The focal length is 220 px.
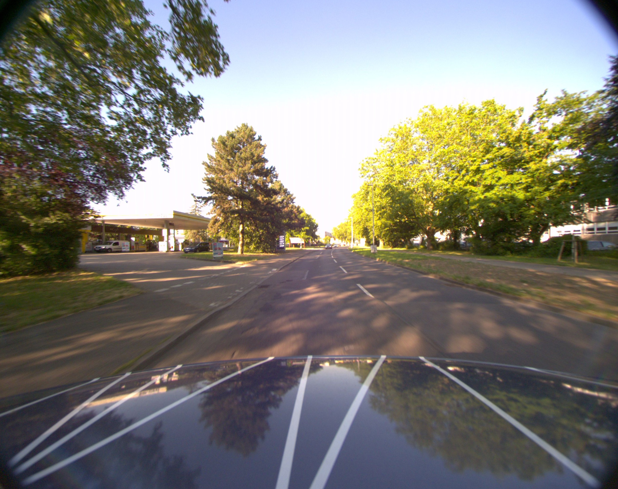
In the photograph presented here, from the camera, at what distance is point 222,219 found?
89.6ft

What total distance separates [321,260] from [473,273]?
1382cm

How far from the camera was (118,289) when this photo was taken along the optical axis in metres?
7.42

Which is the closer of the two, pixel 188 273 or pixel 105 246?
pixel 188 273

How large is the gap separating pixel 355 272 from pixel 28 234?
1596cm

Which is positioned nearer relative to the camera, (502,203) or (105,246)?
(502,203)

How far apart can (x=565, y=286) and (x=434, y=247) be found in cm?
2583

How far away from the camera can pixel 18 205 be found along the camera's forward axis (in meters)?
8.84

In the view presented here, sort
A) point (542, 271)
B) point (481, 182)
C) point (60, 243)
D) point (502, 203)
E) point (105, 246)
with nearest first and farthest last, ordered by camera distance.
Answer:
point (60, 243), point (542, 271), point (502, 203), point (481, 182), point (105, 246)

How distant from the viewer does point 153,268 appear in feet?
46.9

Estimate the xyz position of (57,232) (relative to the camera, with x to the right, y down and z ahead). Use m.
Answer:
(-11.23, -0.63, 9.63)

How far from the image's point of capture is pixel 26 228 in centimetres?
874

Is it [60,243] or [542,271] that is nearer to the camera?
[60,243]

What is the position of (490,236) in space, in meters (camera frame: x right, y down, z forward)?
(17.12, -0.99, 20.66)

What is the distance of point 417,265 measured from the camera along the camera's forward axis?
55.5ft

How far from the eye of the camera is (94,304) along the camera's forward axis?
5.79 metres

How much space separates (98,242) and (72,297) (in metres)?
35.6

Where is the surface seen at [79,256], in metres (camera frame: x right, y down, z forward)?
(-12.12, 0.50, 11.38)

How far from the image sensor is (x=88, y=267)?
13.7 m

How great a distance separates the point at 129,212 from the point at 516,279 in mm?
39354

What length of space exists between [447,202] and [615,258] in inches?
435

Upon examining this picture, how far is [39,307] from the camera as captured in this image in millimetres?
5514

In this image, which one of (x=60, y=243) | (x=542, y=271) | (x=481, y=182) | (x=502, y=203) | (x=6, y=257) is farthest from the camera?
(x=481, y=182)
